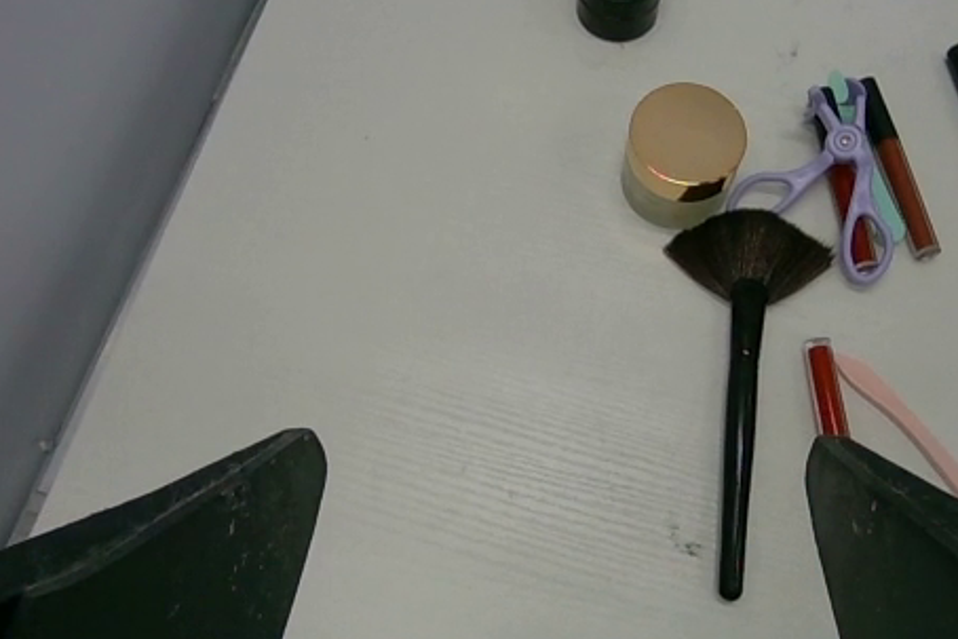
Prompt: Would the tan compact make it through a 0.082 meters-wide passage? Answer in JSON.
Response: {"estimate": true}

